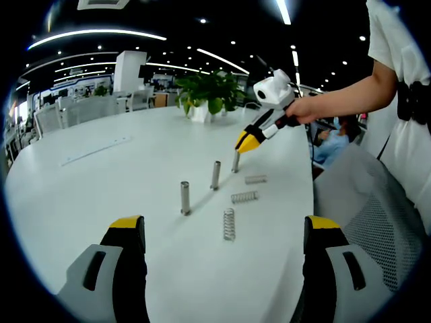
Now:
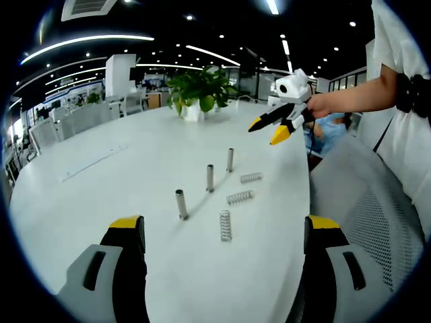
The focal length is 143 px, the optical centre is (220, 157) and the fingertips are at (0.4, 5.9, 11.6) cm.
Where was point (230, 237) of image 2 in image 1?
[233, 236]
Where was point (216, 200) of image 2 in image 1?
[220, 198]
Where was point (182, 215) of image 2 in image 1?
[184, 210]
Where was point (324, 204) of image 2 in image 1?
[328, 209]
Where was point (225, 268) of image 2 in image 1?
[226, 267]
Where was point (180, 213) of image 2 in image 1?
[182, 208]
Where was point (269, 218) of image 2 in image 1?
[272, 219]
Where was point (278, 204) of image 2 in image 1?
[281, 206]
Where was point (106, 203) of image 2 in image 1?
[105, 193]
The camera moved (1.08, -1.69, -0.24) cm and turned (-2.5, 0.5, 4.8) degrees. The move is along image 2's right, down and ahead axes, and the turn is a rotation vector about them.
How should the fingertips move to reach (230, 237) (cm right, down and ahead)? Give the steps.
In image 1: (233, 236)
Lens distortion: too large to triangulate
Estimated depth ≈ 18.8 cm
Right of the camera ≈ 1.4 cm
Down from the camera ≈ 12.0 cm
From the fingertips = (right, down, depth) - fingertips = (1.4, 12.0, 18.8) - (0.4, 5.9, 11.6) = (1.0, 6.1, 7.2) cm
Between the fingers? no
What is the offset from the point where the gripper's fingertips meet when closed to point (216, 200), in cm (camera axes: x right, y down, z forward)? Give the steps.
In image 1: (220, 198)
Lens distortion: small
Corrected for the turn = (220, 198) rotated by (2.5, -0.5, -4.8) degrees = (222, 191)
Disparity in y = 191 - 200 = -9 px, too small to triangulate
Estimated depth ≈ 25.7 cm
Right of the camera ≈ -0.8 cm
Down from the camera ≈ 8.0 cm
From the fingertips = (right, down, depth) - fingertips = (-0.8, 8.0, 25.7) - (0.4, 5.9, 11.6) = (-1.2, 2.1, 14.1) cm
Between the fingers? no
